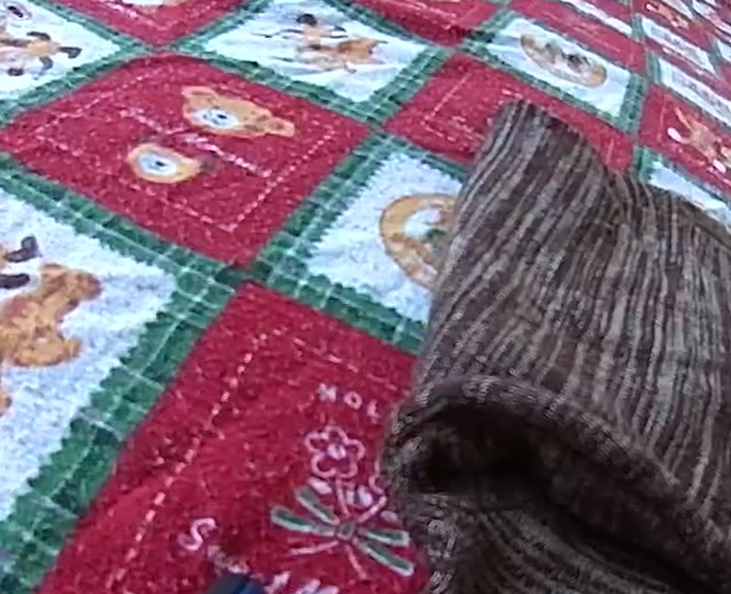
- Depth reading at pixel (414,289)?
A) 184 mm B) 680 mm C) 1308 mm D) 354 mm
- A
- When you look at this photo, can you tell me which of the two, pixel (592,340) or pixel (244,468), is positioned farther away from the camera that took it?
A) pixel (244,468) B) pixel (592,340)
- B
- Tell me the distance between the camera and pixel (578,175).
A) 404 mm B) 222 mm
- B
- the depth at pixel (511,536)?
A) 209 mm B) 124 mm C) 596 mm D) 353 mm
- B
- Tell me how far into the scene pixel (307,9) sits, measured from the camera.
A) 157 mm B) 306 mm
- B
- Straight-line distance, pixel (578,175) to pixel (511,536)?
A) 137 mm B) 205 mm C) 458 mm D) 307 mm
- A
- How far off is pixel (548,486) from pixel (244,468)?
A) 120 mm B) 171 mm C) 84 mm D) 59 mm
- D
- Tell me how far it is between pixel (414,289) and pixel (307,9).
A) 184 mm B) 88 mm
- A
